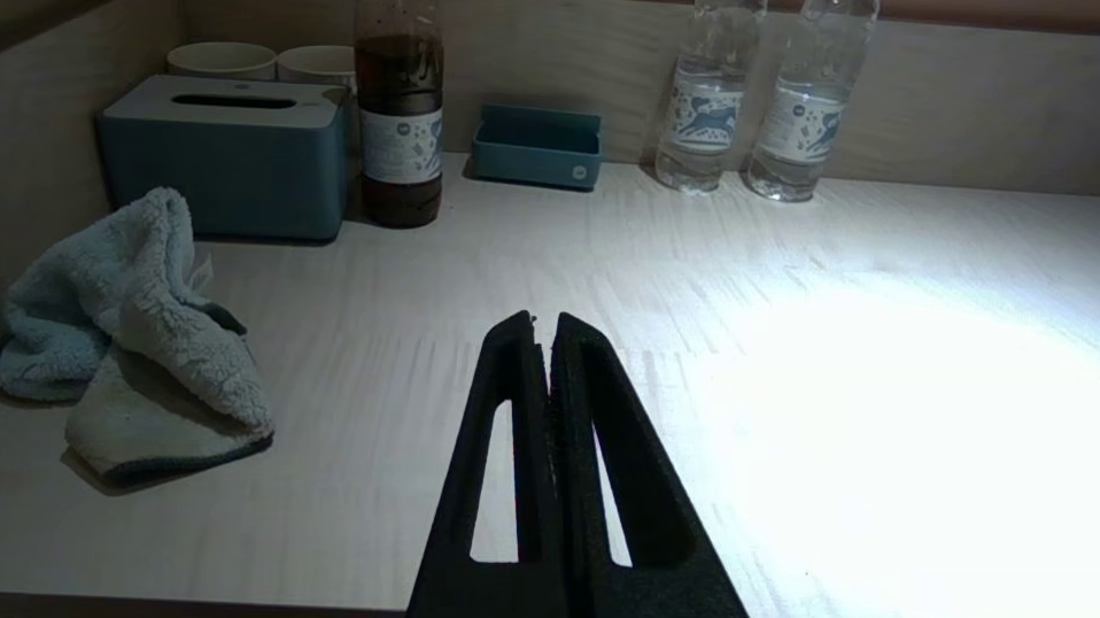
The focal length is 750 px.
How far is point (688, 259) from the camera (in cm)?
57.8
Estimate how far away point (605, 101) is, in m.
0.696
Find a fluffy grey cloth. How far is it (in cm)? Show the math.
Position in the image: (103, 304)
Edges: (32, 399), (226, 310)
Apparent span = √((226 − 32)² + (399 − 310)²) = 213 px
True span ≈ 11.0 cm
Depth = focal length × true span / apparent span = 750 × 11.0 / 213 = 38.7 cm
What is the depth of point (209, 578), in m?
0.313
